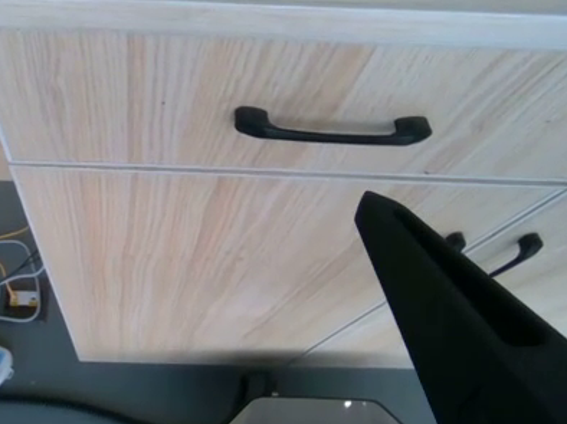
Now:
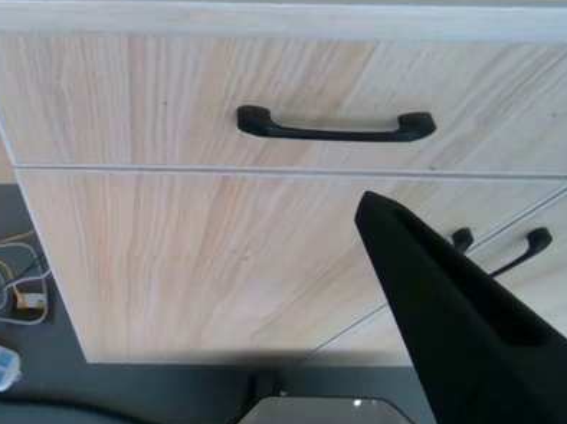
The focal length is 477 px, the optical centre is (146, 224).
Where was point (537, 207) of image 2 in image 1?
[529, 212]
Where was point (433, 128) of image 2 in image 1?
[429, 132]
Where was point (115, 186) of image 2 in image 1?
[111, 184]
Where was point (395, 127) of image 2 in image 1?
[391, 130]
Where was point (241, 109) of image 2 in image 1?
[238, 110]
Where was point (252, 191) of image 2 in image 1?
[248, 192]
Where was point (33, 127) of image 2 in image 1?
[30, 124]
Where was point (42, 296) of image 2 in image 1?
[35, 294]
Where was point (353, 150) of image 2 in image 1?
[349, 152]
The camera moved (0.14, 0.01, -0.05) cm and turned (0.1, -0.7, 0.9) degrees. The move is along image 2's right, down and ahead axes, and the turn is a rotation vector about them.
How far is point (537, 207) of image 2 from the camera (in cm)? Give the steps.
Same point in image 1: (529, 212)
Lens distortion: small
Without the rotation = (529, 212) rotated by (-0.1, 0.7, -0.9) degrees = (538, 207)
Parallax in x = 538 − 537 = 1 px, too small to triangulate
Depth by eye ≈ 42.2 cm
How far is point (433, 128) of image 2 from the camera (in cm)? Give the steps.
Same point in image 1: (429, 132)
Lens distortion: small
Without the rotation = (429, 132) rotated by (-0.1, 0.7, -0.9) degrees = (435, 128)
Parallax in x = 435 − 433 = 2 px, too small to triangulate
Depth by eye ≈ 31.1 cm
